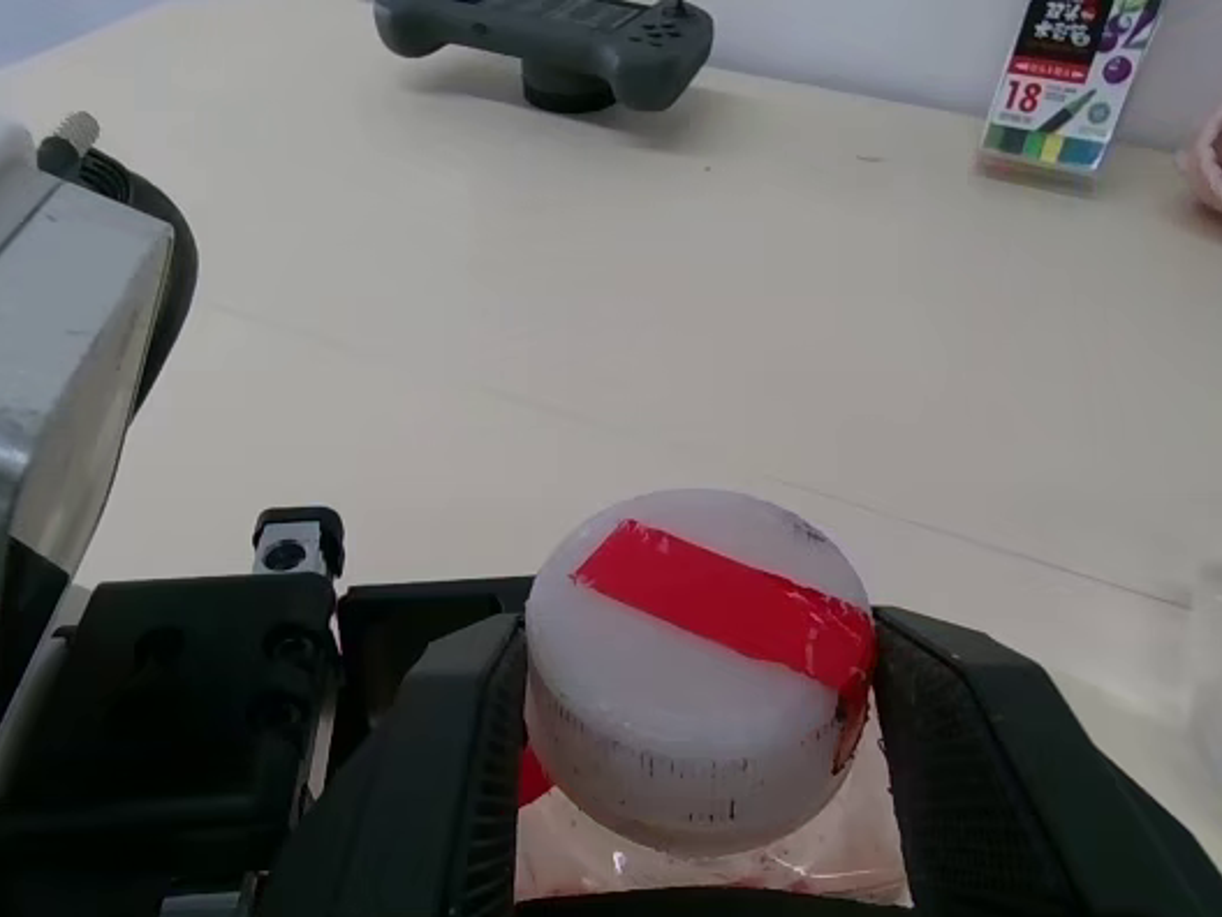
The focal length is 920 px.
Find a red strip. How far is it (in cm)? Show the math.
Location: (741, 607)
Edge pixels: (602, 544), (871, 662)
Size in pixels = √((871 − 602)² + (662 − 544)²) = 294 px
Actual size ≈ 3.3 cm
Distance from the camera = focal length × actual size ÷ size in pixels = 920 × 3.3 ÷ 294 = 10.3 cm
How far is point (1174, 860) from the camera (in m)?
0.061
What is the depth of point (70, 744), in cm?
10.2
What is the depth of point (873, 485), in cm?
34.4
